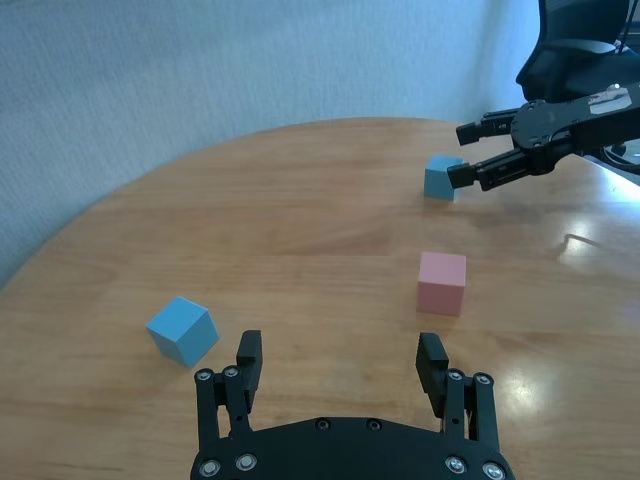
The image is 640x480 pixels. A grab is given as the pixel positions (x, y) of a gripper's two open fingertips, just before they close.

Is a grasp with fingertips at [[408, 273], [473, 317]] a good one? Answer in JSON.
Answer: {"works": true}

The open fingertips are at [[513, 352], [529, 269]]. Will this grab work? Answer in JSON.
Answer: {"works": false, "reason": "misses"}

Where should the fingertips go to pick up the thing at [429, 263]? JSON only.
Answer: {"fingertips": [[403, 287], [479, 297]]}

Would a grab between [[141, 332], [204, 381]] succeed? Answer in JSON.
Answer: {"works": true}

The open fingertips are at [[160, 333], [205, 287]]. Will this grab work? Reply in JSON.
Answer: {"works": false, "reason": "finger_hits_object"}

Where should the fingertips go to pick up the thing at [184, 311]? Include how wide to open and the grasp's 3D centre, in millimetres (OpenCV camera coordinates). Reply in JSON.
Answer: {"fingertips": [[163, 371], [223, 319]], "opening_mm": 52, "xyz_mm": [-83, 69, 268]}

